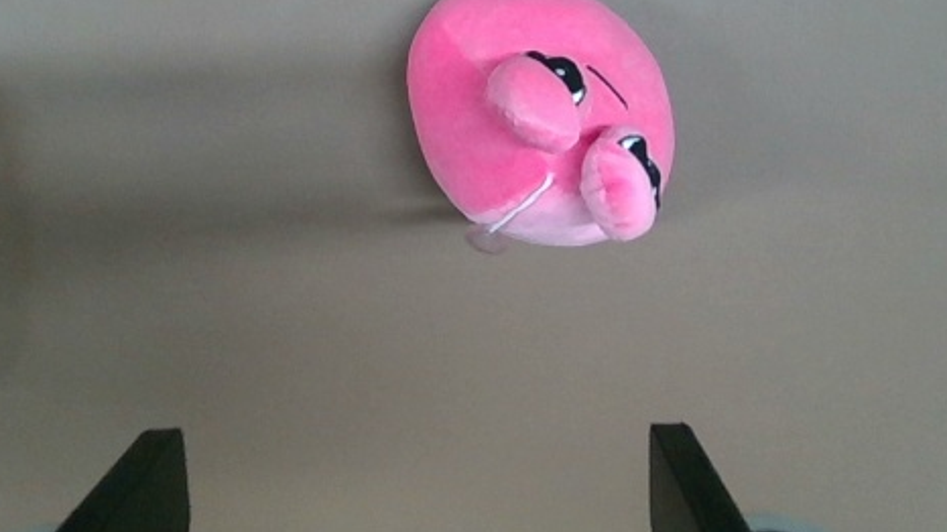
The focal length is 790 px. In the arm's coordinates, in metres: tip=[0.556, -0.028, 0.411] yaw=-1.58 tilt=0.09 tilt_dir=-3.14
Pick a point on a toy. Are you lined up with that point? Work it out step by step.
Toy: at (539, 98)
Going straight down, the gripper lands at: (445, 145)
Offset right in the picture ≈ 0.047 m
Offset up in the picture ≈ 0.040 m
Picture right, in the arm's axes = (cos(yaw), sin(yaw)) = (cos(-1.58), sin(-1.58)) = (-0.009, -1.000)
Picture up, in the arm's axes = (-sin(yaw), cos(yaw)) = (1.000, -0.009)
Move = offset right × picture right + offset up × picture up = 0.047 × (-0.009, -1.000) + 0.040 × (1.000, -0.009) = (0.040, -0.047) m
Target = tip + move = (0.556, -0.028) + (0.040, -0.047) = (0.596, -0.075) m
Length of the move = √(0.040² + (-0.047)²) = 0.062 m
Lined up (within 0.02 m)? 0.062 ≥ 0.02, so no
